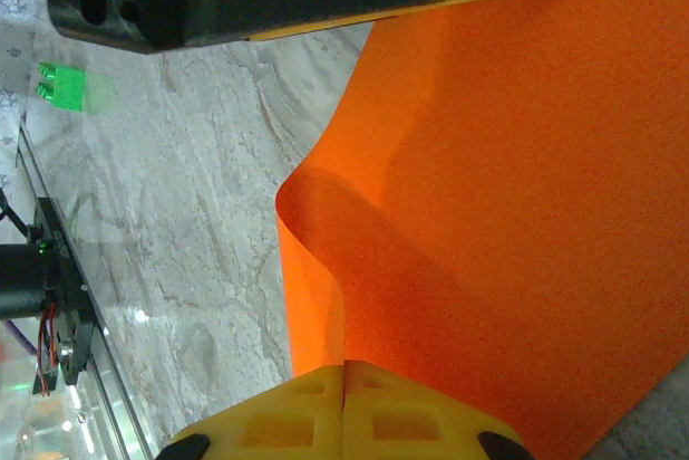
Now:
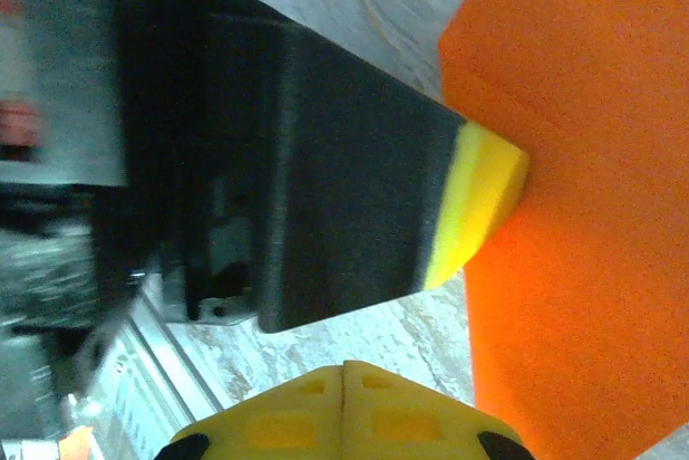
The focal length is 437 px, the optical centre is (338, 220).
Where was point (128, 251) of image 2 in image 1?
moved
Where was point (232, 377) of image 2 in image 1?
[162, 435]
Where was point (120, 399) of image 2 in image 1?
[81, 449]
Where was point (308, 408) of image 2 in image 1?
on the gripper
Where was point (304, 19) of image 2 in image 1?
[223, 109]
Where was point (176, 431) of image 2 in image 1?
out of view
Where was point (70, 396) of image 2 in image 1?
moved
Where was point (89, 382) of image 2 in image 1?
moved
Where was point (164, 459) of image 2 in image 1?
on the gripper
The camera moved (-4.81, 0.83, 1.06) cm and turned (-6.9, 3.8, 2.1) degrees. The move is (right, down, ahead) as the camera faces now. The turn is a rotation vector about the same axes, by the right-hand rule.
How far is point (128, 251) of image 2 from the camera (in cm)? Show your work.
Same point in image 1: it moved, so can't triangulate
Estimated depth ~ 6.5 cm
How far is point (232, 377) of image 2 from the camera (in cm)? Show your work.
Same point in image 1: (162, 435)
Lens distortion: small
With the camera's turn undone = (162, 435) rotated by (6.9, -3.8, -2.1) degrees = (144, 384)
Disparity in x = 144 - 232 = -88 px
Pixels from centre = 144 - 338 = -194 px
Depth = (focal length * move right - pixels from centre * move ahead) / disparity = (437 * (-4.81) - (-194) * 1.06) / (-88) = (-2101.97 - (-205.64)) / (-88) = -1896.33 / (-88) = 21.5 cm
